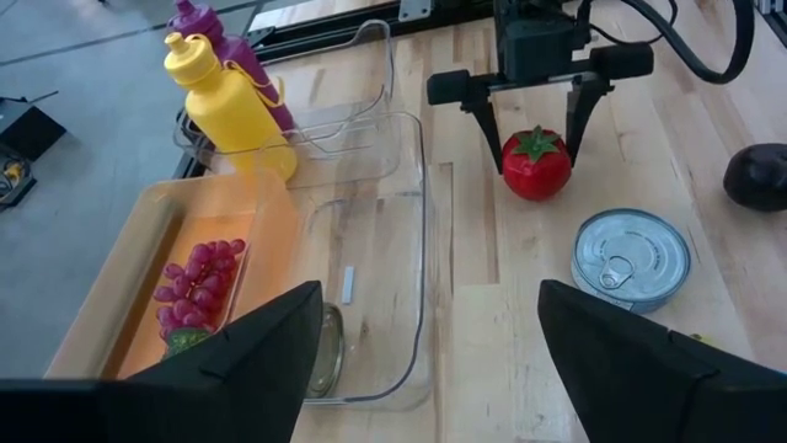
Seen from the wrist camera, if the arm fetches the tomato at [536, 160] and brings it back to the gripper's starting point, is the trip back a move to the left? yes
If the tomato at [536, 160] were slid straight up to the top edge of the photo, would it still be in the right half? yes
